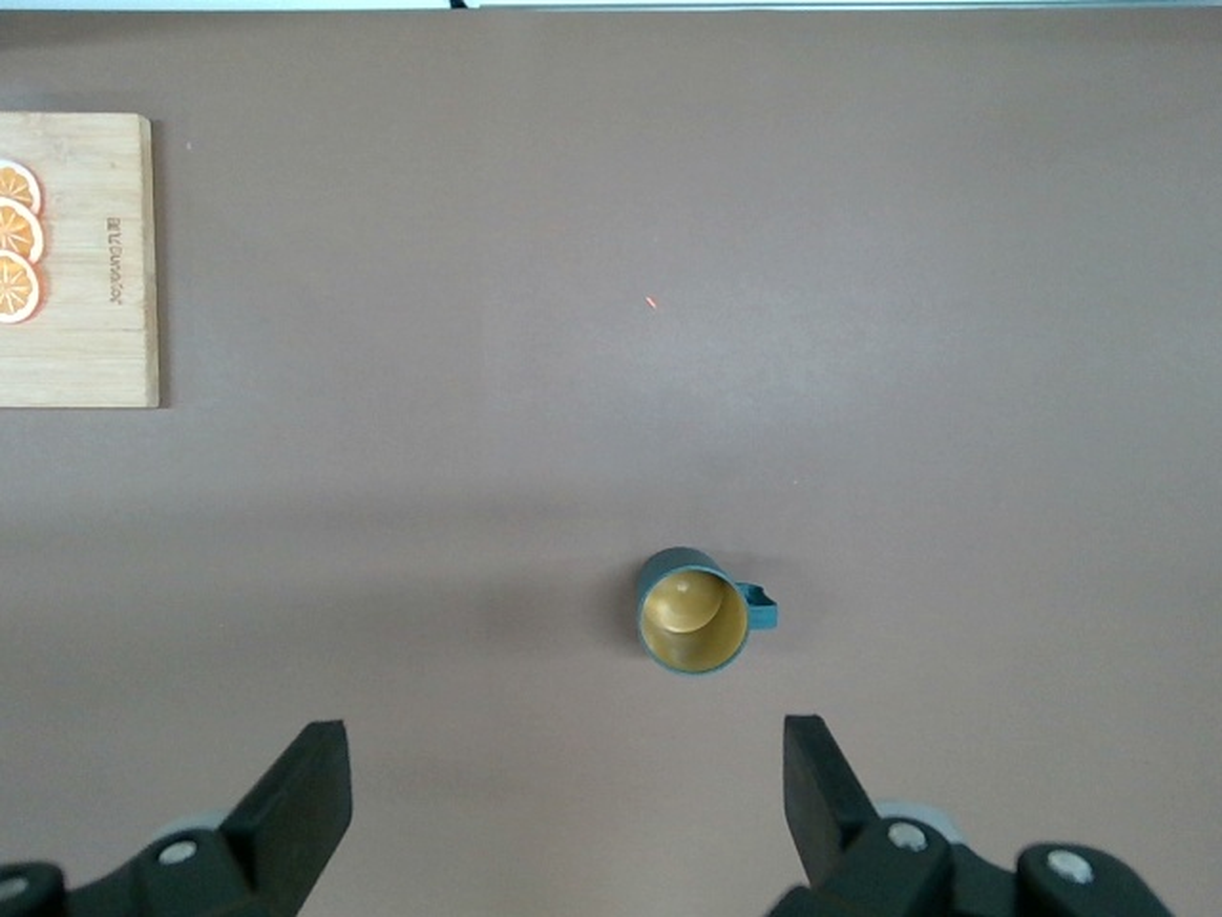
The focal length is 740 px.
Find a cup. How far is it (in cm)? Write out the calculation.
Pixel: (697, 616)
Edge pixels: (638, 581), (743, 645)
Apparent size = sqrt((743 - 638)^2 + (645 - 581)^2) = 123 px
Real size ≈ 9.6 cm
Depth = focal length * real size / apparent size = 740 * 9.6 / 123 = 57.8 cm
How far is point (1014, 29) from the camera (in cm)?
60.4
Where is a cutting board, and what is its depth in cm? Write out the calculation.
Pixel: (79, 276)
Edge pixels: (79, 115), (79, 405)
Apparent size = 405 - 115 = 290 px
Real size ≈ 23.4 cm
Depth = focal length * real size / apparent size = 740 * 23.4 / 290 = 59.7 cm
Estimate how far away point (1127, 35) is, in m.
0.603
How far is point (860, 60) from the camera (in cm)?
60.6
